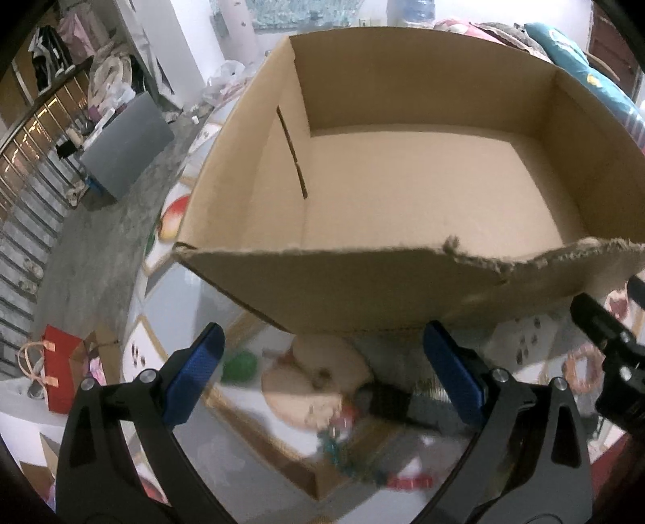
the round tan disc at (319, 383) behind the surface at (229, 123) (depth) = 2.3 inches
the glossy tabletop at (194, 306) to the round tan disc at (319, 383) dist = 4.3 inches
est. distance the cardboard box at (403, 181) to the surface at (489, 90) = 6.3 inches
